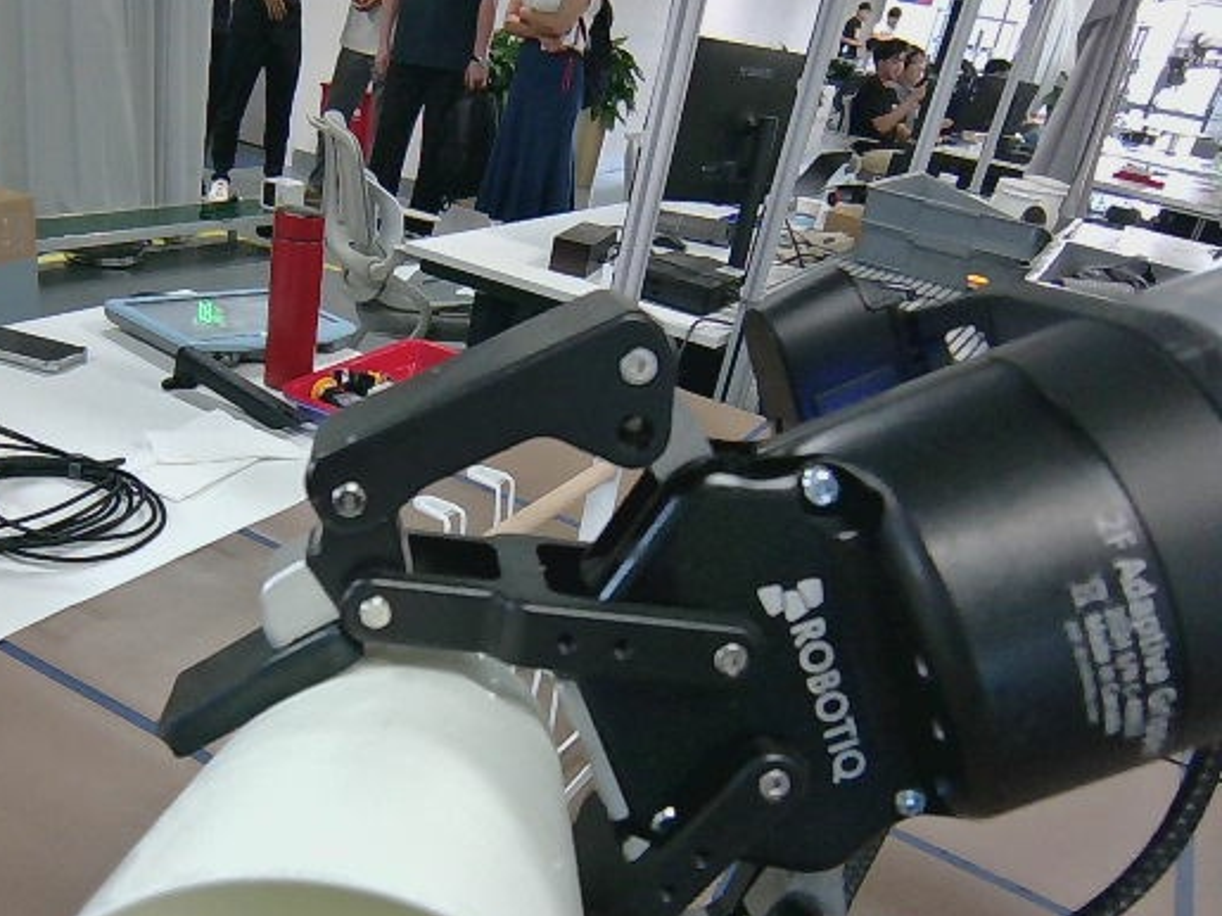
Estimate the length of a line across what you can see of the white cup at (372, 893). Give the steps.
True span ≈ 6.3 cm
Opposite edges: (96, 893), (577, 893)
Span in pixels = 577 − 96 = 481 px
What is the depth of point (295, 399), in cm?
131.9
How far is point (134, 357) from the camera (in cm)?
143.4
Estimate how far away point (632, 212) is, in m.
1.34
